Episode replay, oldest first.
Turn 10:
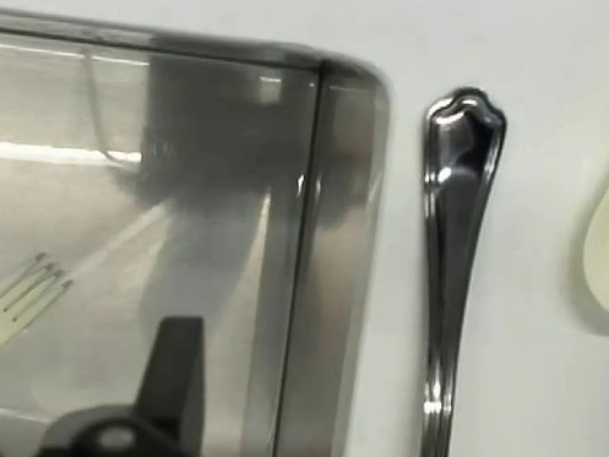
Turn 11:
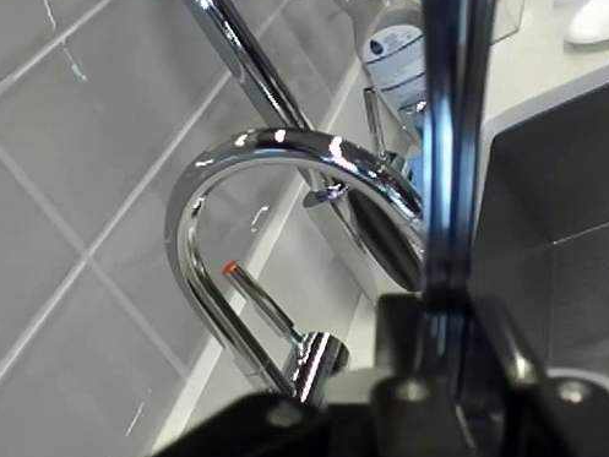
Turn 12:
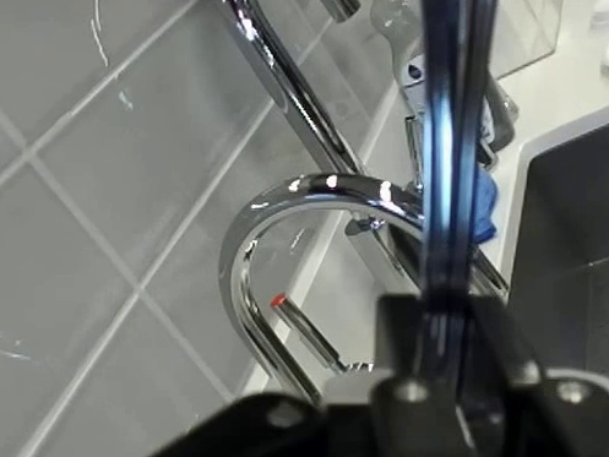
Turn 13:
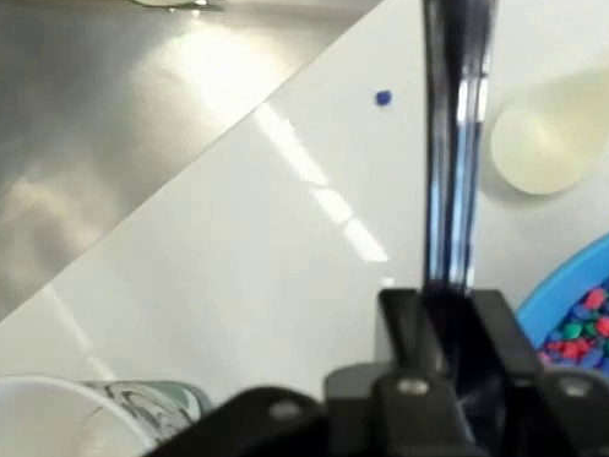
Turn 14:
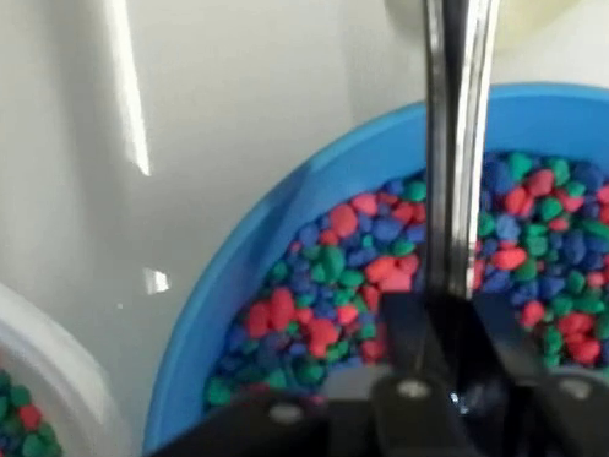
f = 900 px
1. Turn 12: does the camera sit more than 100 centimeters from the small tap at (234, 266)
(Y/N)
N
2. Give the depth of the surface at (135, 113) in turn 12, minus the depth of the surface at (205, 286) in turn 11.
11.1 centimeters
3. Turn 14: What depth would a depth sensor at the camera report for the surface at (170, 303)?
25.5 centimeters
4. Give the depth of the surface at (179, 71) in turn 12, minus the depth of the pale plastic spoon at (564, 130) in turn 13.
32.9 centimeters
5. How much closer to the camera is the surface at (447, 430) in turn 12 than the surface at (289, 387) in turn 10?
34.0 centimeters
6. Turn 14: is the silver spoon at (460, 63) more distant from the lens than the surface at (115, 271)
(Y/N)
N
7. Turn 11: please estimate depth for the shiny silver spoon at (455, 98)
14.4 centimeters
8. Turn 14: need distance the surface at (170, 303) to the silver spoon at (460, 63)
12.8 centimeters
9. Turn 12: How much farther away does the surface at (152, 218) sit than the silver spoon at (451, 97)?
43.0 centimeters
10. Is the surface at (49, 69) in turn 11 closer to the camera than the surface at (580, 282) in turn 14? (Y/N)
N
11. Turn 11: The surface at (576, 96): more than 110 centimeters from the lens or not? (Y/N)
N
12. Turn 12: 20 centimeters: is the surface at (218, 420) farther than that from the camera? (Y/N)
N
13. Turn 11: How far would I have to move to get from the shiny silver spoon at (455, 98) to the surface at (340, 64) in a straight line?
76.5 centimeters
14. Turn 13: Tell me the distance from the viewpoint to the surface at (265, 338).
34.3 centimeters
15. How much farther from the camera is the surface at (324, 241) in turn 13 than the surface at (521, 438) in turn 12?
21.2 centimeters
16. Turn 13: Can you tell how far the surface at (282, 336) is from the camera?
34.2 centimeters
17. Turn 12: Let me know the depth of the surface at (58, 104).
53.8 centimeters
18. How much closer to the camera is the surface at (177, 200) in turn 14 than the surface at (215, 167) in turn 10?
17.6 centimeters
